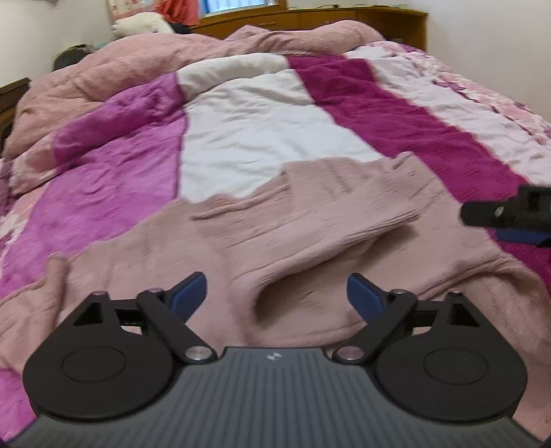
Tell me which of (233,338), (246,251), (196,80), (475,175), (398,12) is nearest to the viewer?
(233,338)

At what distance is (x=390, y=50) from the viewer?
0.683 meters

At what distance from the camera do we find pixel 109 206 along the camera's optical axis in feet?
1.156

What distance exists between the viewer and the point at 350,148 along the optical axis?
35.6cm

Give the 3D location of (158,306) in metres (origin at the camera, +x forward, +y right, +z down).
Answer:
(0.082, -0.042, 0.032)

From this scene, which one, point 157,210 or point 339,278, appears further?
point 157,210

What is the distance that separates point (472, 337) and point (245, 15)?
248.9 cm

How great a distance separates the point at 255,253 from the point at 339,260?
0.071 metres

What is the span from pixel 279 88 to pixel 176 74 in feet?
0.883

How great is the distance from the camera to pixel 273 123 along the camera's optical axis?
447mm

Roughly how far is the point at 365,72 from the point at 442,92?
197 mm

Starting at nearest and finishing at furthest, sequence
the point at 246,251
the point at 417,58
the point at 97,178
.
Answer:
the point at 246,251
the point at 97,178
the point at 417,58

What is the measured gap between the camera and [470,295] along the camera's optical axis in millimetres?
160

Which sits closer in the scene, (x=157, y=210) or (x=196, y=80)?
(x=157, y=210)

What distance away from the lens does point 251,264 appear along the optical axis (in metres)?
0.209

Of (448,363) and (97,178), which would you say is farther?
(97,178)

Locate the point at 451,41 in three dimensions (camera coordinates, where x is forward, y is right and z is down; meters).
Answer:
(1.234, 1.302, -1.299)

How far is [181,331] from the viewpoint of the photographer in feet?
0.225

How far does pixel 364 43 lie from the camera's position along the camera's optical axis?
2.474ft

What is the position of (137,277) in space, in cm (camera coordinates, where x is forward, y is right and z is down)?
(22.6, -13.7, 6.0)

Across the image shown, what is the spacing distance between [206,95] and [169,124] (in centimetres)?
11.0

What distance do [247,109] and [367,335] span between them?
19.89 inches

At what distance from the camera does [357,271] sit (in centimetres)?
19.5
